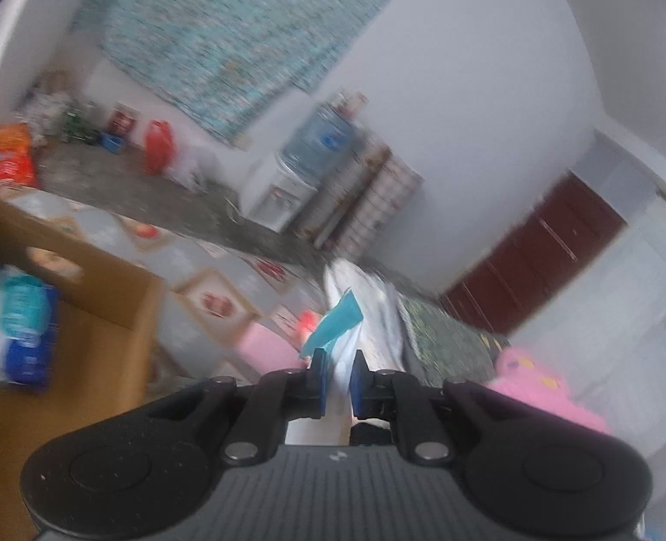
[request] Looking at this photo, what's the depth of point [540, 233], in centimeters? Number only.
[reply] 248.0
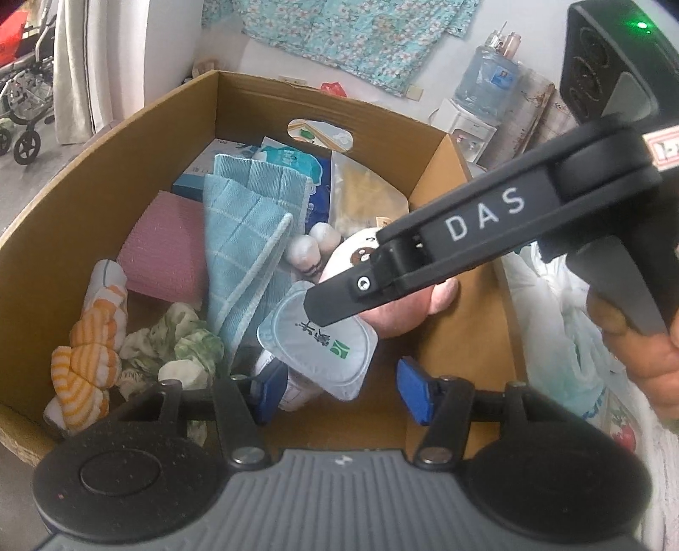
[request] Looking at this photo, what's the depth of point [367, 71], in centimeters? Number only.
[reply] 140.1
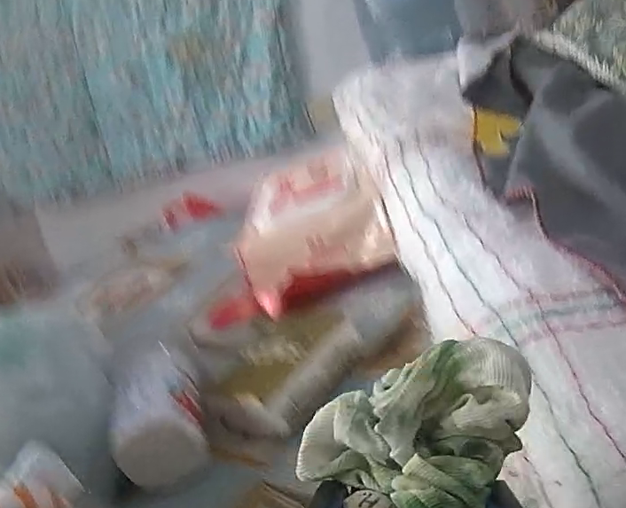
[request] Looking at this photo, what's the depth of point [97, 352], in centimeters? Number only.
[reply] 37.2
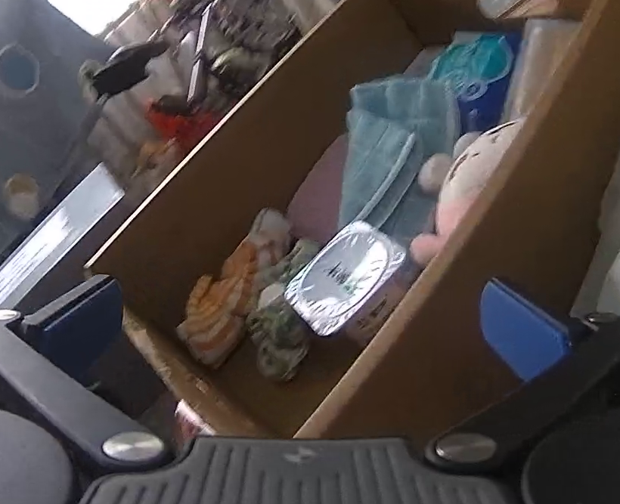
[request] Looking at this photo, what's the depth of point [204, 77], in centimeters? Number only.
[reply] 171.8
